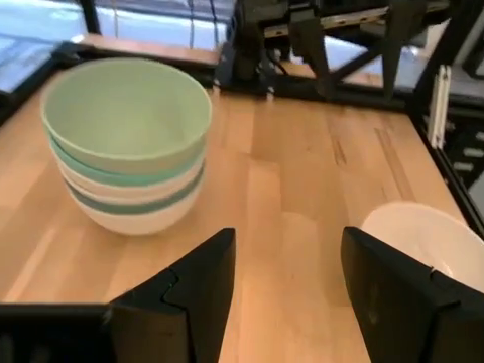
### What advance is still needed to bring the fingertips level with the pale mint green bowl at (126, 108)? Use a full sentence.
The forward distance from the fingertips along the tool axis to the pale mint green bowl at (126, 108) is 0.274 m.

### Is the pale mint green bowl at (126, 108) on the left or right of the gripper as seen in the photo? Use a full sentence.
Relative to the gripper, the pale mint green bowl at (126, 108) is on the left.

